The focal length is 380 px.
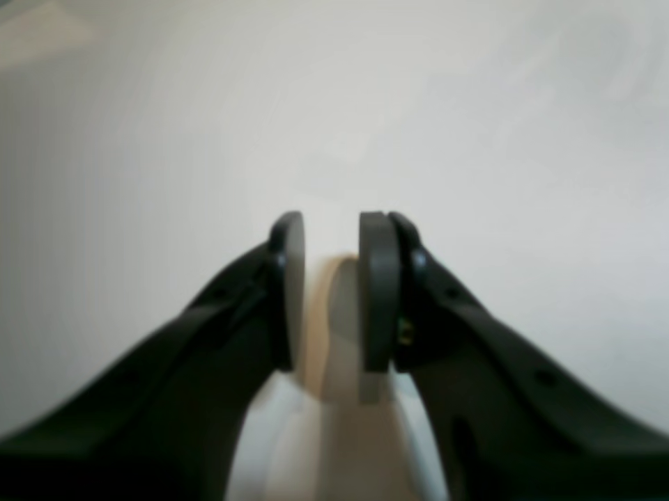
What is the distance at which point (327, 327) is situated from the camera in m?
0.14

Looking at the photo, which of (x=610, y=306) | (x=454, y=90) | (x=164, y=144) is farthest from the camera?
(x=164, y=144)

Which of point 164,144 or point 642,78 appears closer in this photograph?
point 642,78

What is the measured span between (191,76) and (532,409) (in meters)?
0.24

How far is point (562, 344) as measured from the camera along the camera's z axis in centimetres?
11.1

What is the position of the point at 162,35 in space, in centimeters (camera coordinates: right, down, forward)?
(-11.0, -13.8, 24.4)

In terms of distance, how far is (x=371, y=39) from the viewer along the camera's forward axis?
0.18 meters

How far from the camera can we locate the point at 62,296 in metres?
0.20

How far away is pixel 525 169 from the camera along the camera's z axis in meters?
0.13

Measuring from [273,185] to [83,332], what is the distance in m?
0.12

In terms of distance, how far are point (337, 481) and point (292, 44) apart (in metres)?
0.20

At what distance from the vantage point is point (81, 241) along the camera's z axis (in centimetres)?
20.7

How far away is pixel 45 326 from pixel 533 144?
240 millimetres

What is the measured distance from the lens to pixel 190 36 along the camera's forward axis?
23.4 cm

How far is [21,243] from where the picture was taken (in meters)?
0.22

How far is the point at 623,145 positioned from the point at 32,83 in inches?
14.32

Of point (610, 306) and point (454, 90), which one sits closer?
point (610, 306)

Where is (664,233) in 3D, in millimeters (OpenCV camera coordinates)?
(96, -5, 108)

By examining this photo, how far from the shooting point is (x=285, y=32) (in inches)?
8.20

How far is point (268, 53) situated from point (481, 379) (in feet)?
0.67

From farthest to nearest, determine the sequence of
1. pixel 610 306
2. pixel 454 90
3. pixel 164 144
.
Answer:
pixel 164 144
pixel 454 90
pixel 610 306

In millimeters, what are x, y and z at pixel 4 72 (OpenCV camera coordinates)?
(-262, -141, 301)
